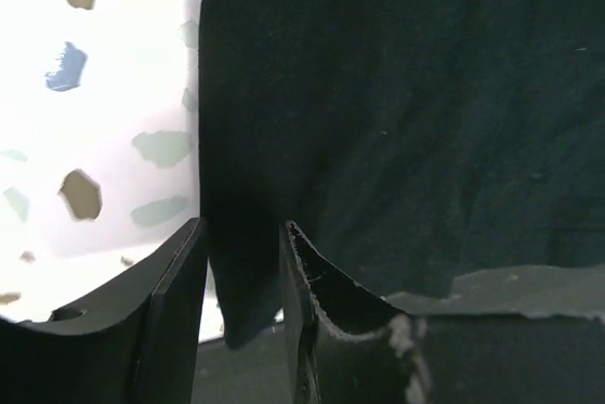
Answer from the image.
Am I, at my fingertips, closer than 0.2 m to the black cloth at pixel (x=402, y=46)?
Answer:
yes
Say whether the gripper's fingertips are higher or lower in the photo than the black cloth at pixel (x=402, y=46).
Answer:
lower
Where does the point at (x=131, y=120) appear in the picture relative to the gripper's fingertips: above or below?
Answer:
above
